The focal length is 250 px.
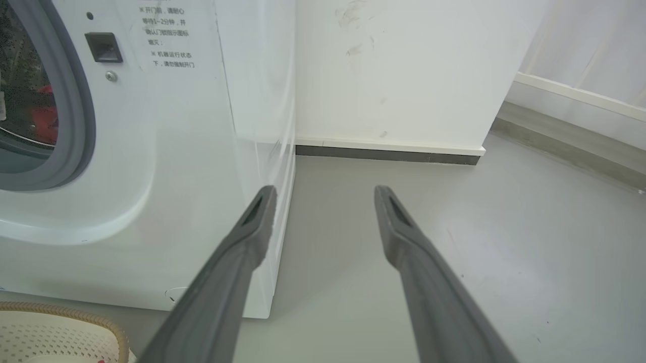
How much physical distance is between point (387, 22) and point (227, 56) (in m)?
0.621

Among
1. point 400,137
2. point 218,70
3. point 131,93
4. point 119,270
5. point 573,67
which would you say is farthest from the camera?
point 573,67

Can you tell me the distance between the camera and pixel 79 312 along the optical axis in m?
0.327

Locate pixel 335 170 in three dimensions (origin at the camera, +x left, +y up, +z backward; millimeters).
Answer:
(-49, 28, -870)

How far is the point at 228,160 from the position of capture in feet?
0.751

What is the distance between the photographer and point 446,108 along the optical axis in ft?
2.588

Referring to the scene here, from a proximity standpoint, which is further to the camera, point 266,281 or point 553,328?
point 553,328

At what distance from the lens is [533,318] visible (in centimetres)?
50.8

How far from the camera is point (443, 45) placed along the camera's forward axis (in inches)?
26.68

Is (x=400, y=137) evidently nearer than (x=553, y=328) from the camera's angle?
No

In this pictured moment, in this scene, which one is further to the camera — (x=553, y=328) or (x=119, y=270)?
(x=553, y=328)

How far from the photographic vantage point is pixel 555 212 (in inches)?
30.19

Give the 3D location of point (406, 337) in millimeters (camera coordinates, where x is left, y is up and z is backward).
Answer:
(-163, -306, -472)

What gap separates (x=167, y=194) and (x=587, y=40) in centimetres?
162.7

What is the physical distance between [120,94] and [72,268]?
0.336 m

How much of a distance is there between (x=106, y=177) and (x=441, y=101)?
0.831 metres

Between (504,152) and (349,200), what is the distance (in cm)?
74.8

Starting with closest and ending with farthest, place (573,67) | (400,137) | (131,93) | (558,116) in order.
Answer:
(131,93)
(400,137)
(573,67)
(558,116)

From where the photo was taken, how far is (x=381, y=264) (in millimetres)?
594

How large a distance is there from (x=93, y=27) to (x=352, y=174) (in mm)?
743

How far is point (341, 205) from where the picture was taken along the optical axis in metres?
0.741

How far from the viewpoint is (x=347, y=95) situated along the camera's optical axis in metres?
0.784

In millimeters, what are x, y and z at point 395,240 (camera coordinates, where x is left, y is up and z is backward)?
(-25, -21, -85)
